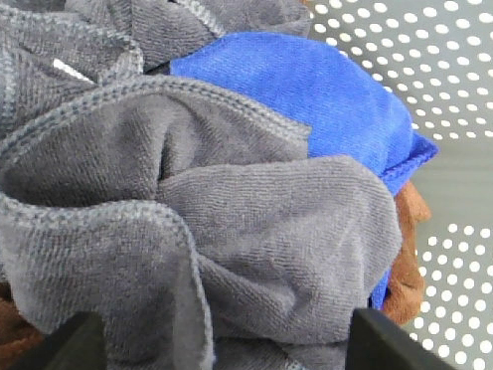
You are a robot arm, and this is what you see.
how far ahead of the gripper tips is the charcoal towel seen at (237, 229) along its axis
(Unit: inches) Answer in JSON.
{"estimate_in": 3.0}
